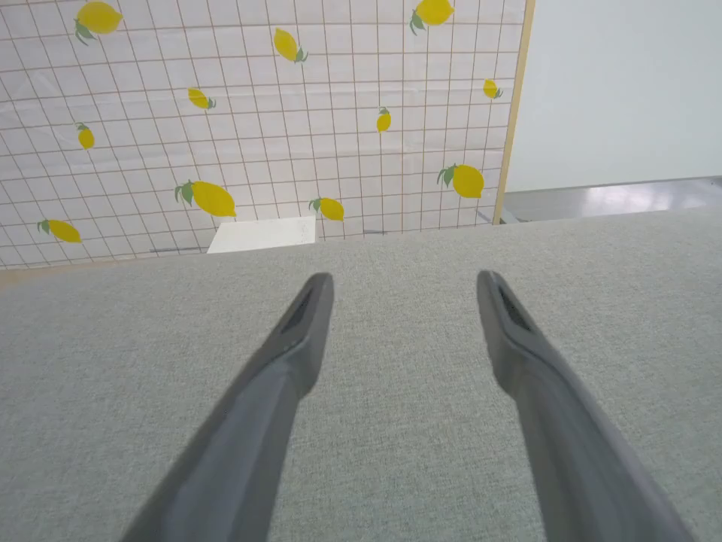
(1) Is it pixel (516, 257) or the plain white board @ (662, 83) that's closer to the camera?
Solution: pixel (516, 257)
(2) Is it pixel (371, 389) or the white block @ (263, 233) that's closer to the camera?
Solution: pixel (371, 389)
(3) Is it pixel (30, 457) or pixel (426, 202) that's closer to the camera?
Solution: pixel (30, 457)
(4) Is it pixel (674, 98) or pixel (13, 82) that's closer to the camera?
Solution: pixel (13, 82)
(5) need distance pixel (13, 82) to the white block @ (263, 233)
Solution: 51.3 centimetres
